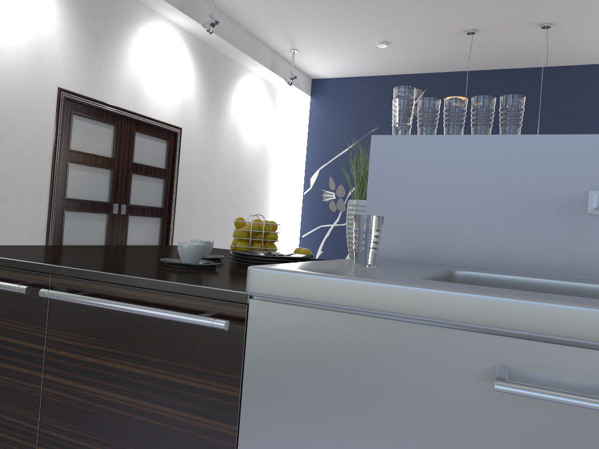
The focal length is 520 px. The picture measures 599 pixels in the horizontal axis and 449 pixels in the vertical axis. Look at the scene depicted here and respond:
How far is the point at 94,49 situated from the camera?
194 inches

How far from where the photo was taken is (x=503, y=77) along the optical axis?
24.6 ft

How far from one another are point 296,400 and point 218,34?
5.96 meters

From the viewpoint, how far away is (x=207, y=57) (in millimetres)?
6571

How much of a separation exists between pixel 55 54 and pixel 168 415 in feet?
14.3

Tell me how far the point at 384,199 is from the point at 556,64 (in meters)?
6.77

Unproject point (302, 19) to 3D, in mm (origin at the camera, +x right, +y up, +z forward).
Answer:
(32, 2485, 6289)

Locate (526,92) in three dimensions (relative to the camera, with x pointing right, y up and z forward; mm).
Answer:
(3227, 1881, 7365)

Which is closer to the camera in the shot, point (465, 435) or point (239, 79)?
point (465, 435)

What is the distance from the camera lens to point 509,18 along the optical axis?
580 centimetres

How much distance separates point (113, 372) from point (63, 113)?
4117 millimetres

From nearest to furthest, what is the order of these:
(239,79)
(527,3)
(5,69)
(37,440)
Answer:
(37,440), (5,69), (527,3), (239,79)

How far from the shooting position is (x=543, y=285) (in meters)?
1.33

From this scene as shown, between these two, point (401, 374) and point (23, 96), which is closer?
point (401, 374)

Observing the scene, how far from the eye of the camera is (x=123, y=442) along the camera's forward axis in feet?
3.69

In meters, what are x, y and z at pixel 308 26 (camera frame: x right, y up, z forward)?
(0.11, 2.48, 6.49)

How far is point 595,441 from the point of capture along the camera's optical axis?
2.49 feet

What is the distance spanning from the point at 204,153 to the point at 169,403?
579 cm

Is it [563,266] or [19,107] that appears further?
[19,107]

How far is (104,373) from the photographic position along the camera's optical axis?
116cm

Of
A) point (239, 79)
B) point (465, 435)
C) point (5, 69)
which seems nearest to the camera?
point (465, 435)

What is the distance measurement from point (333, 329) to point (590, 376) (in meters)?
0.41

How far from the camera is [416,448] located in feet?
2.84
